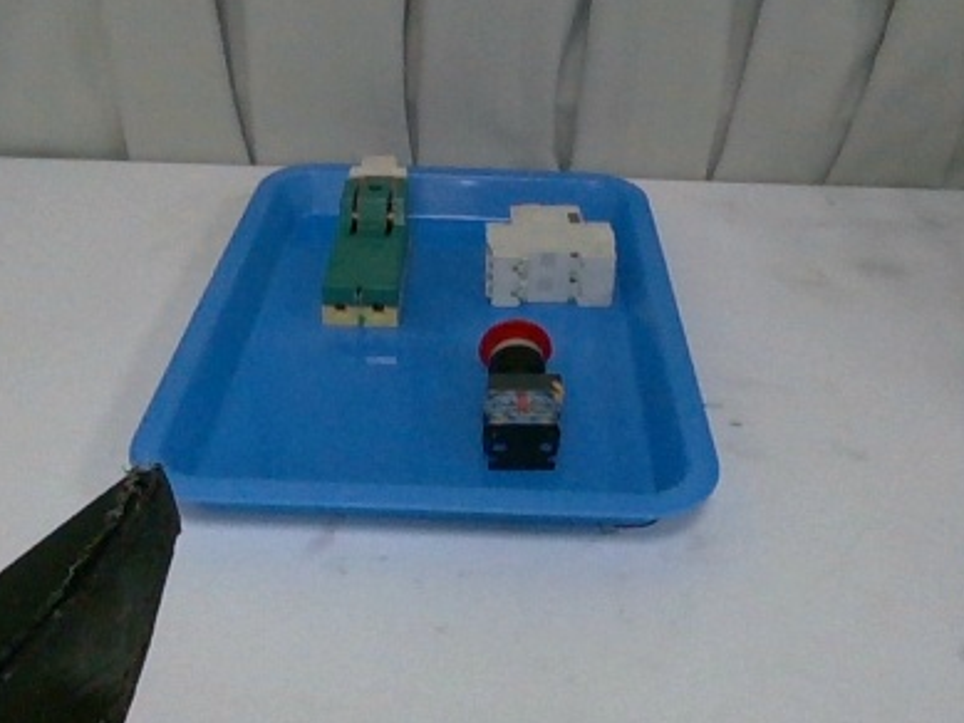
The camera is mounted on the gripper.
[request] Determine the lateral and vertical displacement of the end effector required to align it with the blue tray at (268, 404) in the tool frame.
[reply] left: 112 millimeters and down: 250 millimeters
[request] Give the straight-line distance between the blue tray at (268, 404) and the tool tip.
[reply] 435 millimeters
